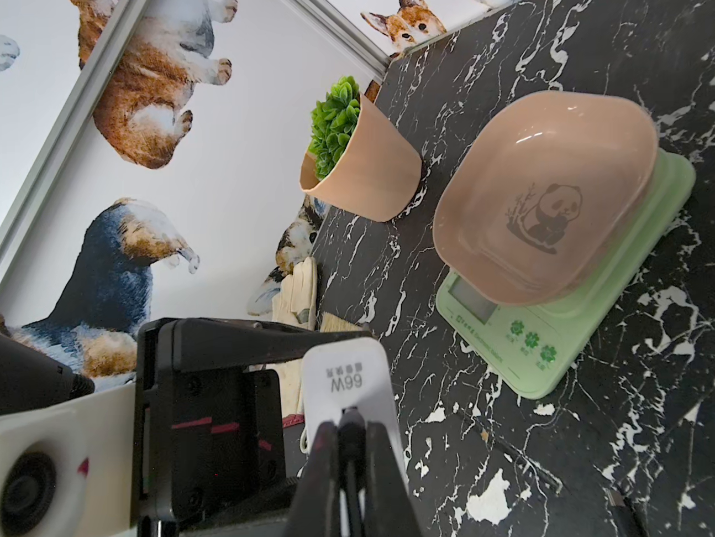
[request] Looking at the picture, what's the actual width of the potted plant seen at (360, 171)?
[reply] about 16.3 centimeters
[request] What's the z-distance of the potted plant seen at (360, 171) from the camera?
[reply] about 43.4 centimeters
